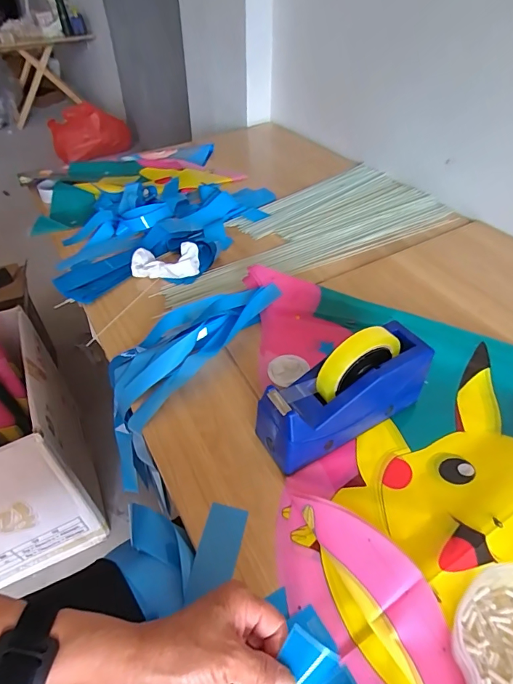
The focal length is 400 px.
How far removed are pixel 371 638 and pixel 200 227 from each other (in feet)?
2.372

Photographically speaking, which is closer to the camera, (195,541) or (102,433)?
(195,541)

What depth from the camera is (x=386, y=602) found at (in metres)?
0.348

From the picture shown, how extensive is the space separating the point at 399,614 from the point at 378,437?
0.186 meters

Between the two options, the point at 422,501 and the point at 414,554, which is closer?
the point at 414,554

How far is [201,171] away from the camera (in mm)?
1064

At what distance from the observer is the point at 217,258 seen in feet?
2.521

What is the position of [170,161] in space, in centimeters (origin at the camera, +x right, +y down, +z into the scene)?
(-23.2, -48.6, 109.2)

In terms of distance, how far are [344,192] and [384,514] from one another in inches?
29.95

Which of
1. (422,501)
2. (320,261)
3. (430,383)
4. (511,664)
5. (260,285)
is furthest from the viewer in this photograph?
(320,261)

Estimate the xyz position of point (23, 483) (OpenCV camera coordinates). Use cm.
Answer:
(-38.7, 23.5, 66.2)

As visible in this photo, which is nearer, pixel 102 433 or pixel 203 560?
pixel 203 560

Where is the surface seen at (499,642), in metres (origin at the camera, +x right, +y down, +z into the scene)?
(0.200, 0.248, 0.333)

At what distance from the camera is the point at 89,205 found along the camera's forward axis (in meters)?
0.902

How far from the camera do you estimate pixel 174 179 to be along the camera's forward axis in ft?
3.288

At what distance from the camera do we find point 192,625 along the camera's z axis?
0.268 meters

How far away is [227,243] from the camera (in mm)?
820

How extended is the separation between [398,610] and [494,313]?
49.8cm

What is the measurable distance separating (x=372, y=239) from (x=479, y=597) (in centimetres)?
63.6

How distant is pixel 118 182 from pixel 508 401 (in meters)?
0.943

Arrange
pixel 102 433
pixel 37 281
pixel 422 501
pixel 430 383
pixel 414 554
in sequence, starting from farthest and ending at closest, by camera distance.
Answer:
pixel 37 281 → pixel 102 433 → pixel 430 383 → pixel 422 501 → pixel 414 554

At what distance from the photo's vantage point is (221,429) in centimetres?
50.1

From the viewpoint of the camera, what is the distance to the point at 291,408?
0.405m
